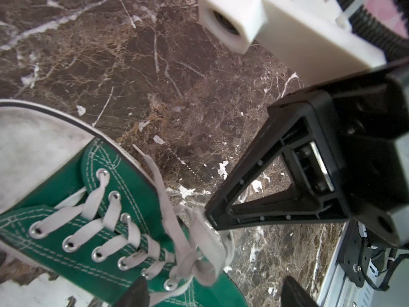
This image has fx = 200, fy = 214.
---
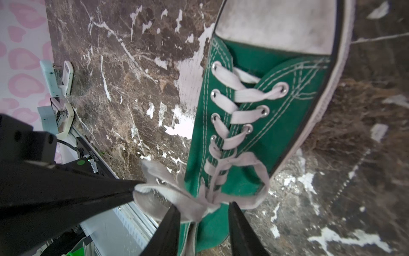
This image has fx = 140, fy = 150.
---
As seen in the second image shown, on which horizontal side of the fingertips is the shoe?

Right

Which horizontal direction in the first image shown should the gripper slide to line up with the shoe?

Left

